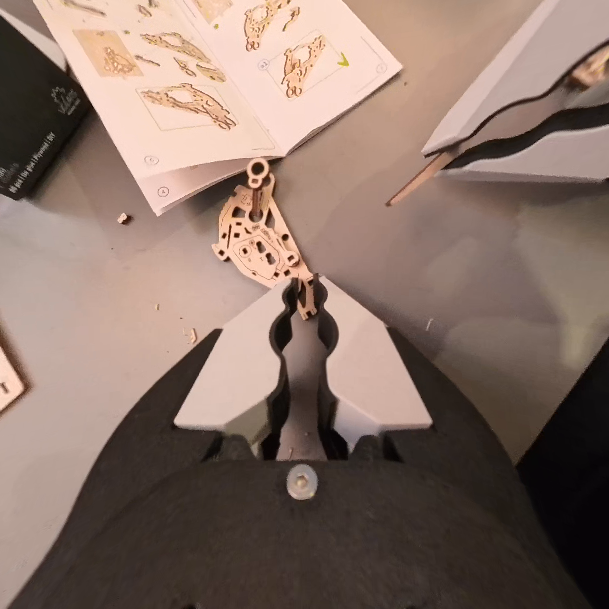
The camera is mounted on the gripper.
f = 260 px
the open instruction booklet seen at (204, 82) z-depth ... 16.2 centimetres
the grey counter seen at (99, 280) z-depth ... 17.8 centimetres
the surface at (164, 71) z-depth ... 15.4 centimetres
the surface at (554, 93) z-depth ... 14.4 centimetres
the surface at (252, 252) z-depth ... 16.2 centimetres
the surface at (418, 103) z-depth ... 15.6 centimetres
